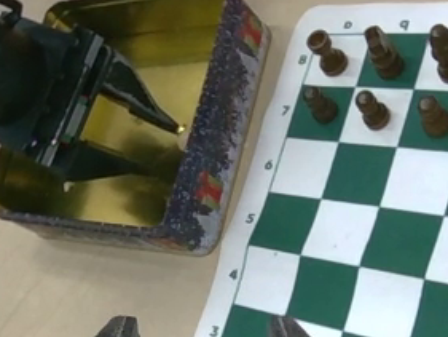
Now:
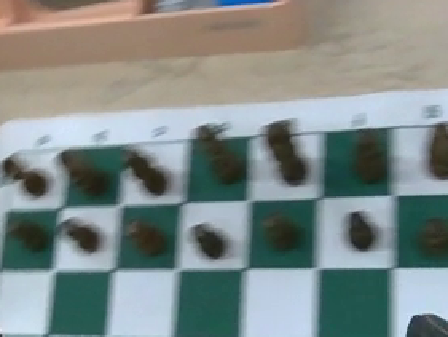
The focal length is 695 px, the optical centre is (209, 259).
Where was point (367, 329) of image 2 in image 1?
out of view
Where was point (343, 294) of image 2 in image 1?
out of view
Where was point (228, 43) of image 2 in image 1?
out of view
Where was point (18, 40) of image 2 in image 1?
out of view
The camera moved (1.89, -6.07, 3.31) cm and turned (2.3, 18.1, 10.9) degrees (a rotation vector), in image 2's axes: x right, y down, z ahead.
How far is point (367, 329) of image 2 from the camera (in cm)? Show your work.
In image 1: out of view, so can't triangulate
Depth by eye ~ 33.1 cm
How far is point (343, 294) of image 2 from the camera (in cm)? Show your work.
In image 1: out of view, so can't triangulate
Depth by eye ~ 33.9 cm
